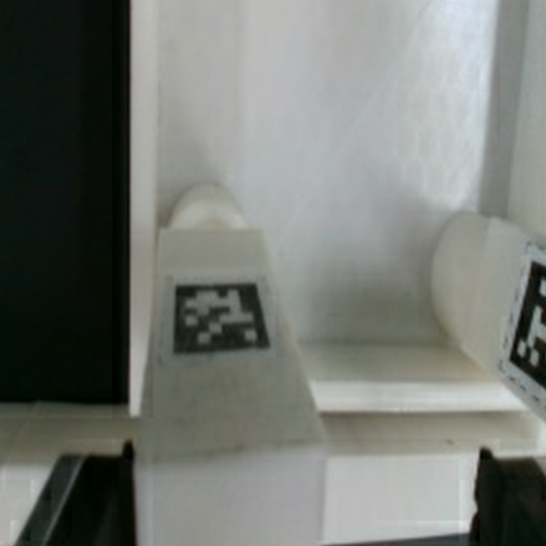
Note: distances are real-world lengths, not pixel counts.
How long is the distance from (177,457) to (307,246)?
0.359ft

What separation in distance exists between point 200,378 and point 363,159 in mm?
110

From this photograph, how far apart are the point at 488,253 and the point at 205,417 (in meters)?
0.125

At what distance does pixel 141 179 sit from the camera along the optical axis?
0.415ft

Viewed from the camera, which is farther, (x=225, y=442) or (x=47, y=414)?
(x=47, y=414)

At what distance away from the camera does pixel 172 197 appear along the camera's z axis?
15.3 cm

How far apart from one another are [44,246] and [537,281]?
0.169m

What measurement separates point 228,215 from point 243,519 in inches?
2.95

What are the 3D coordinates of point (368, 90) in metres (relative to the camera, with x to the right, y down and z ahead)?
(0.039, -0.042, 0.163)

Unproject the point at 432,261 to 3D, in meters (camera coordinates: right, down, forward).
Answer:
(0.071, -0.003, 0.178)

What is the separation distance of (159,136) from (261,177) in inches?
1.54

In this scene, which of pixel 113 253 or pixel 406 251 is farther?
pixel 406 251

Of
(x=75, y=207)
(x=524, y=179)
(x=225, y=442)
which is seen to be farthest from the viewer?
(x=524, y=179)

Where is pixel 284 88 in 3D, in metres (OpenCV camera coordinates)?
(0.004, -0.040, 0.156)

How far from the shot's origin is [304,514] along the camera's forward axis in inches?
2.68

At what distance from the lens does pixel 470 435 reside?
0.540 feet

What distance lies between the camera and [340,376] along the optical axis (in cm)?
15.3

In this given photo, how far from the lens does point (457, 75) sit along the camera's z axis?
168mm

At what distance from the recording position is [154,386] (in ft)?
0.244

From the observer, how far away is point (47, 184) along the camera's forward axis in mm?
146

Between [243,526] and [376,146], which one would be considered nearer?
[243,526]

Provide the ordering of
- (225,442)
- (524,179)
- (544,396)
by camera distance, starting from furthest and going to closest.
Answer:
(524,179)
(544,396)
(225,442)

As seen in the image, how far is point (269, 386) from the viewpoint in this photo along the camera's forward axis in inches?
2.99
